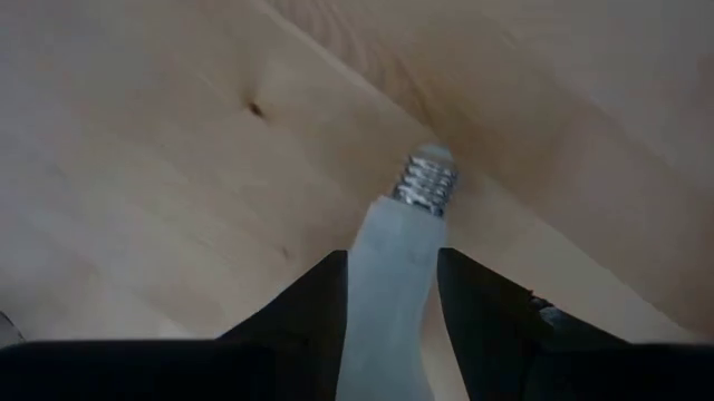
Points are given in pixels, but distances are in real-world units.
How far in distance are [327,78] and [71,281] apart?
0.729ft

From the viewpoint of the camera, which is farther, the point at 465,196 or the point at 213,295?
the point at 213,295

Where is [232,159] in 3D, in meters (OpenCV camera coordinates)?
(-0.067, -0.023, 0.189)

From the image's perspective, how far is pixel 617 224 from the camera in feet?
0.527

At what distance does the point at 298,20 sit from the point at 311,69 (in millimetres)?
22

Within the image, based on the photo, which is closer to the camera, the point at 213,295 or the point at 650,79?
the point at 650,79

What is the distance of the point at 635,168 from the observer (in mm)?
153

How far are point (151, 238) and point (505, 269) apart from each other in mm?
202

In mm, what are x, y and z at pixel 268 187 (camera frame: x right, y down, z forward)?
(-48, -9, 190)

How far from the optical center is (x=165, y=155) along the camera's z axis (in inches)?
7.73

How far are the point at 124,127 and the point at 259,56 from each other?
0.295 feet

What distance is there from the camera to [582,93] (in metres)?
0.149

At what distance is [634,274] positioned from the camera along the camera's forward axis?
16.6cm

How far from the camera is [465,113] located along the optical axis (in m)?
0.160

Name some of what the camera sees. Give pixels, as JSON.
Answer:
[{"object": "white lightbulb", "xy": [384, 301]}]

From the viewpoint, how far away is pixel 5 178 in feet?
0.734

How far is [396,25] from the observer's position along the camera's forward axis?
155 millimetres

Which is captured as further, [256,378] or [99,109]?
[99,109]
